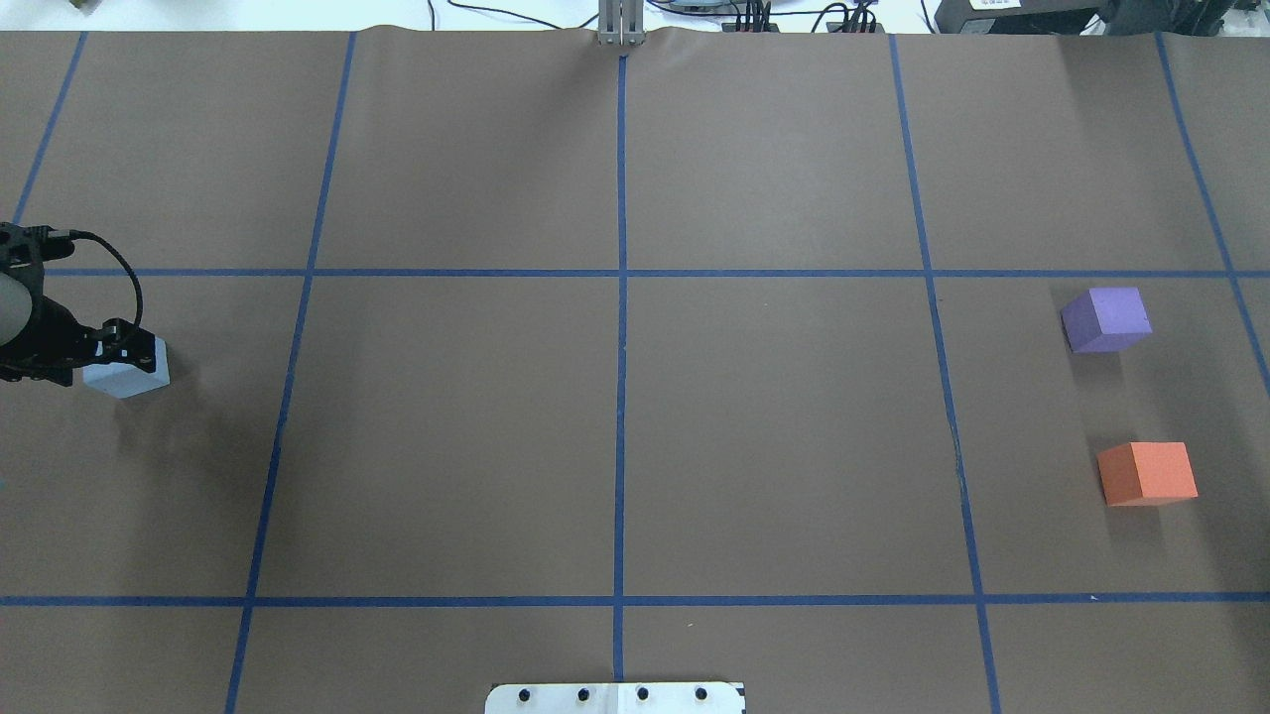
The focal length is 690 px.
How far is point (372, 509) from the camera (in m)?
0.791
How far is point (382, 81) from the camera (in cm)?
99.4
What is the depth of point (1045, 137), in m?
0.982
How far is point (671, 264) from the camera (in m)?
0.907
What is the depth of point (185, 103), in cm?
98.1
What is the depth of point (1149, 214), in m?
0.940
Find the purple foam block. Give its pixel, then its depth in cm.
(1098, 320), 82.5 cm
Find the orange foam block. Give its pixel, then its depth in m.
(1134, 473), 0.760 m
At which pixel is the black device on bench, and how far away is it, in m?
(1071, 17), 1.133 m
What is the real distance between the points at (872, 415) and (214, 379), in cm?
80.4
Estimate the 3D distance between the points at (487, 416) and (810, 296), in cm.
43.7
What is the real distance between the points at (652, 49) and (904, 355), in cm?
57.8
